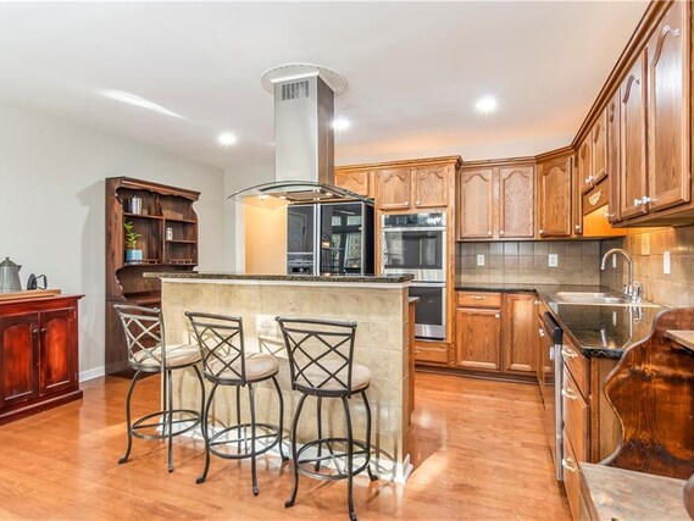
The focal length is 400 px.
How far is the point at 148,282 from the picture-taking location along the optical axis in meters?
4.69

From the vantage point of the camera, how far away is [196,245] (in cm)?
516

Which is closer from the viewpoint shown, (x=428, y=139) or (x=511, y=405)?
(x=511, y=405)

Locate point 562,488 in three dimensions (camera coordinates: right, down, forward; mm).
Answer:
(1142, 1206, 2070)

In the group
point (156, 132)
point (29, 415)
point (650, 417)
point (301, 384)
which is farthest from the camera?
point (156, 132)

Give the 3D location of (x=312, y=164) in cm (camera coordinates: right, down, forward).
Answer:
(-25, -70, 290)

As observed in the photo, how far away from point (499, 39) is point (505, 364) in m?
2.87

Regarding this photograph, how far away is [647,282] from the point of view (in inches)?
108

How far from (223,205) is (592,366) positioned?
5.40 m

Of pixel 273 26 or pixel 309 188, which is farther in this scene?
pixel 309 188

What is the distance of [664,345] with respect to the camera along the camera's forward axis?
1215mm

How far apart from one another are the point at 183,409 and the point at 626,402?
2646 mm

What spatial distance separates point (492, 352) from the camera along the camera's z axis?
3.93 m

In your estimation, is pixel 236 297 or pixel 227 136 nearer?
pixel 236 297

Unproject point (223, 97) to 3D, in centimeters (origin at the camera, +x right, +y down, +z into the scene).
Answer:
(-100, -133, 326)

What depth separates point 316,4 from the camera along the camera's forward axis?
2.06 meters

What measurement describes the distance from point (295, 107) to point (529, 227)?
2.64 metres

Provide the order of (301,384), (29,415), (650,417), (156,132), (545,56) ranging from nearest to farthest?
(650,417) → (301,384) → (545,56) → (29,415) → (156,132)

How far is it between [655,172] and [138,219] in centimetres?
465

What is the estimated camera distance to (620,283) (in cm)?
340

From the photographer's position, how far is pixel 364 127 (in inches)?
157

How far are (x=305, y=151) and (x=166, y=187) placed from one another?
7.72 feet

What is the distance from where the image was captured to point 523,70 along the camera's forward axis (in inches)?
107
